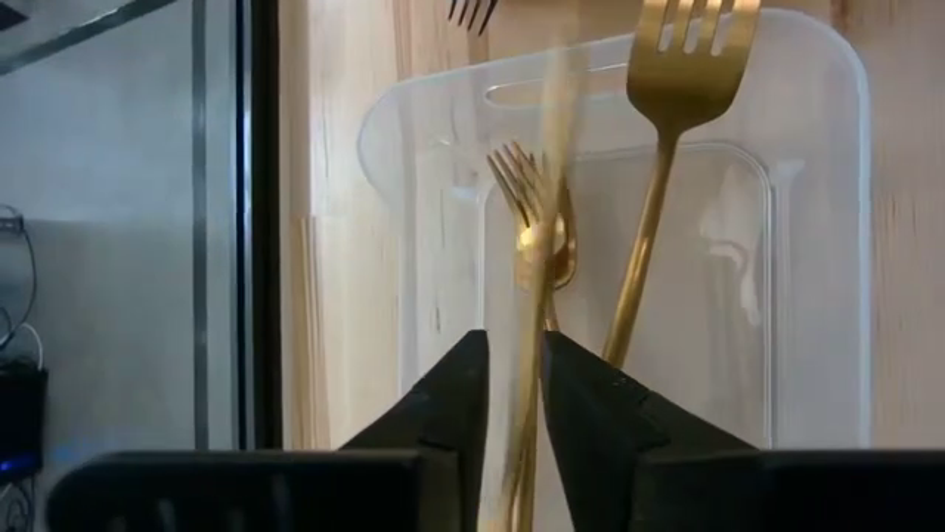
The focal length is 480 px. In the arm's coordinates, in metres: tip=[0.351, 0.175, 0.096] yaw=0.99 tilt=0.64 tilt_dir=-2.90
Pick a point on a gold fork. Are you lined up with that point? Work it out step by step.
Gold fork: at (684, 82)
Going straight down, the gripper lands at: (618, 330)
Error right in the image ~ 0.035 m
Error up in the image ~ 0.066 m
Image right, in the arm's axes = (cos(yaw), sin(yaw)) = (cos(0.99), sin(0.99)) = (0.549, 0.836)
Image up, in the arm's axes = (-sin(yaw), cos(yaw)) = (-0.836, 0.549)
Move = error right * image right + error up * image up = 0.035 * (0.549, 0.836) + 0.066 * (-0.836, 0.549) = (-0.036, 0.065) m
New position = tip + move = (0.351, 0.175) + (-0.036, 0.065) = (0.315, 0.240) m
Distance to move = sqrt((-0.036)**2 + 0.065**2) = 0.074 m
Lined up (within 0.02 m)? 0.074 >= 0.02, so no
